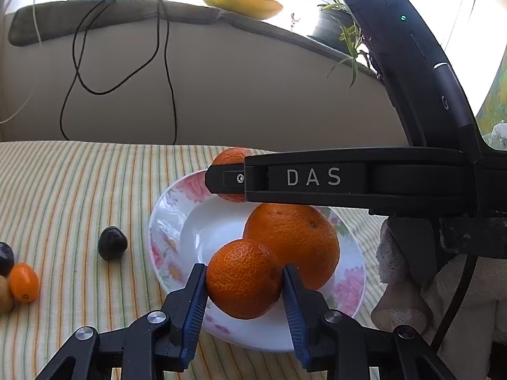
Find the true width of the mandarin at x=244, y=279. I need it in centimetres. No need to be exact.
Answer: Somewhere near 3 centimetres.
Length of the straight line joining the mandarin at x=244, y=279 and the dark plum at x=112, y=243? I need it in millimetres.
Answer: 112 millimetres
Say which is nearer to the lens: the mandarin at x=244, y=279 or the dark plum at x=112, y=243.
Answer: The mandarin sits closer.
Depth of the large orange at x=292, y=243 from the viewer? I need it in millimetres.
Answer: Depth: 153 millimetres.
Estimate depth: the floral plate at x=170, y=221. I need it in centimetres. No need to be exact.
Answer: Approximately 18 centimetres.
